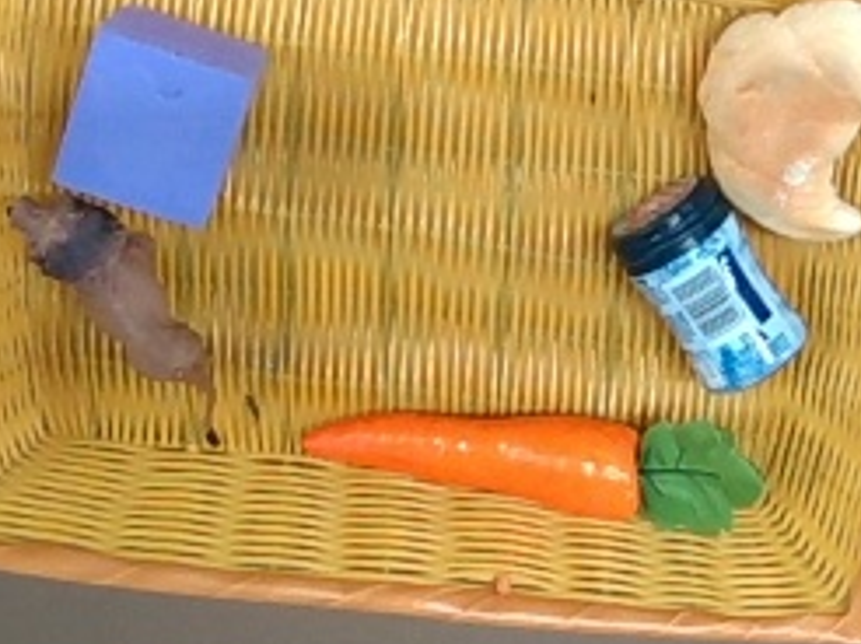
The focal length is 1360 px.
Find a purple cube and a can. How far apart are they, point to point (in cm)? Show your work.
Purple cube: pixel (162, 106), depth ≈ 49.1 cm
Can: pixel (684, 246), depth ≈ 52.1 cm
Difference in the image plane ≈ 20.0 cm
Depth difference = 52.1 - 49.1 = 3.0 cm
Total distance = √(difference in the image plane² + depth difference²) = √(20.0² + 3.0²) = 20.2 cm
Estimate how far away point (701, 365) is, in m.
0.54
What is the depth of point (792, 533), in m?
0.56
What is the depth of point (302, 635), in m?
0.61
